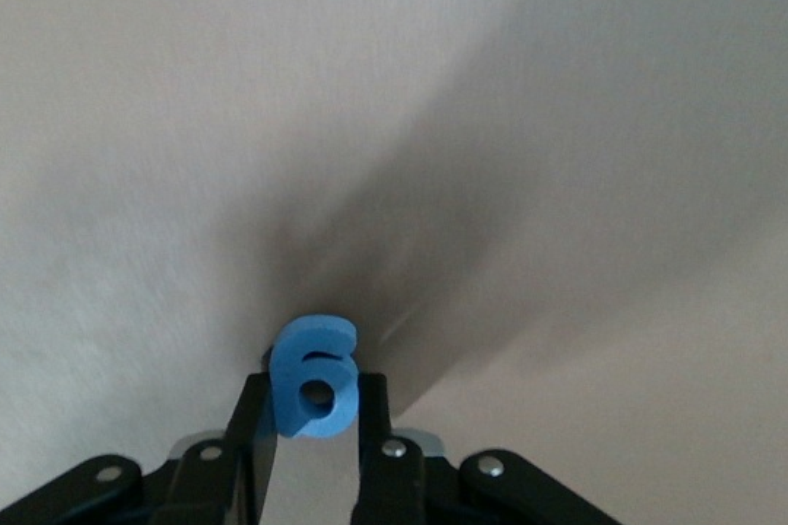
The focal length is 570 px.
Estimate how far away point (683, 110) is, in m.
0.144
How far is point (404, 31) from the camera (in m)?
0.141
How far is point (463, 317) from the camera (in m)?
0.158
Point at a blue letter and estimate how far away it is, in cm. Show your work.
Position in the image: (315, 375)
Edges: (313, 315), (313, 436)
Apparent span = 436 - 315 = 121 px
Real span: about 3.2 cm
Depth = focal length * real span / apparent span = 570 * 3.2 / 121 = 15.1 cm
